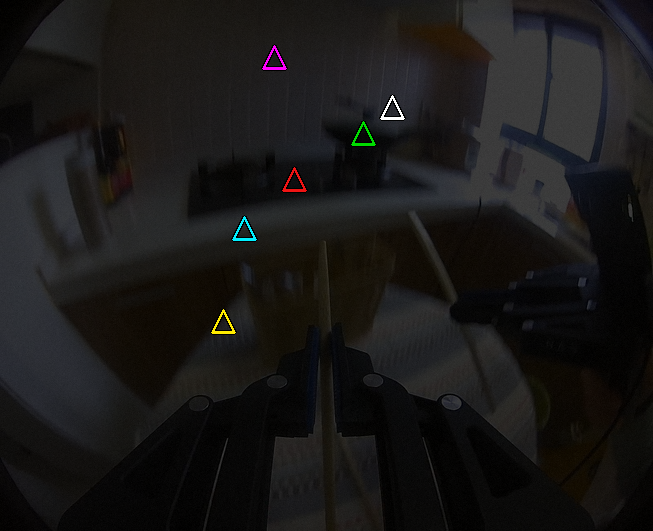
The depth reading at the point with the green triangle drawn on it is 65 centimeters.
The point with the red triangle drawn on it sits 66 centimeters from the camera.
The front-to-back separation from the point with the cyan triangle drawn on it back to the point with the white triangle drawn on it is 57 centimeters.
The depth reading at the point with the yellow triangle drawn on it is 39 centimeters.
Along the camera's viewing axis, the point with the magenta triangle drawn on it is 67 centimeters out.
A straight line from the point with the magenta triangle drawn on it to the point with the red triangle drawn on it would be 55 centimeters long.
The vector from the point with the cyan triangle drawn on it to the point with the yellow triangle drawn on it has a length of 17 centimeters.
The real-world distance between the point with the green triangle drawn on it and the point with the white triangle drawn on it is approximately 56 centimeters.
